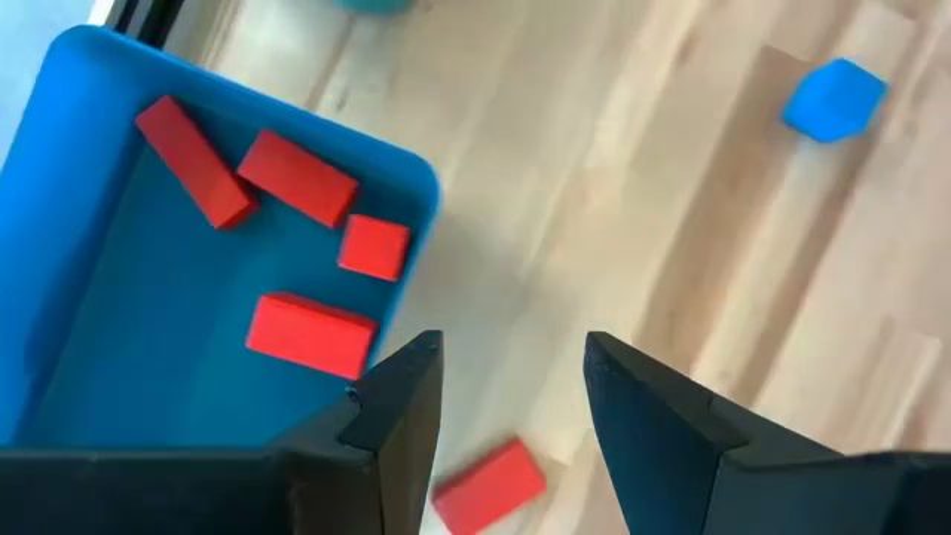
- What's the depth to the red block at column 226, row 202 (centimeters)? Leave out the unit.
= 25.8
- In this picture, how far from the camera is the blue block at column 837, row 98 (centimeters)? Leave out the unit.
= 25.3
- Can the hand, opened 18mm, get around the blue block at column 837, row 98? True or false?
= False.
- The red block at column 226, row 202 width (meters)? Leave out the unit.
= 0.023
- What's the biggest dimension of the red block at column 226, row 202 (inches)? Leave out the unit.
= 3.0
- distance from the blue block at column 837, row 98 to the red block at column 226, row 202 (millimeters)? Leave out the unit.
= 331
